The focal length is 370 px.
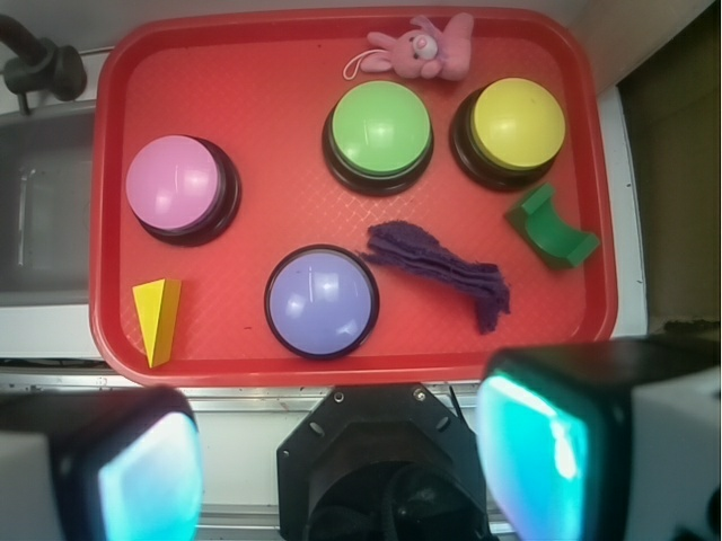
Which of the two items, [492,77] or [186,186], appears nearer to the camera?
[186,186]

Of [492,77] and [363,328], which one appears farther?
[492,77]

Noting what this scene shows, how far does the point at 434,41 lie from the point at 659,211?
0.235 meters

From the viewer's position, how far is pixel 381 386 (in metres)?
0.278

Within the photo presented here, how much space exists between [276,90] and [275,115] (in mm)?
22

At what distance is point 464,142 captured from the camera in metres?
0.286

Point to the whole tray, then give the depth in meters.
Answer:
(114,225), 0.292 meters

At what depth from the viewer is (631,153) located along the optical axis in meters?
0.310

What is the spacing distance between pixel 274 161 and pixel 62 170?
18.4cm

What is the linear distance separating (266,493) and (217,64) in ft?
1.157

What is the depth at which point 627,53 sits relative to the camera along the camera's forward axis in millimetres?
262

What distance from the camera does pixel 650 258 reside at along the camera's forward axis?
0.301 m

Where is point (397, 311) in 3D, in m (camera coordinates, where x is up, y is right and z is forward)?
(-0.028, 0.043, 0.293)

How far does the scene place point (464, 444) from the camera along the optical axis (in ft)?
0.880

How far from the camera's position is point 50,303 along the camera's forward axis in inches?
11.48

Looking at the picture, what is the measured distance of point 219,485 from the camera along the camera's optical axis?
28.0 cm

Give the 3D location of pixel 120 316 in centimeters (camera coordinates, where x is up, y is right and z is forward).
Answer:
(-3.2, -17.8, 29.0)
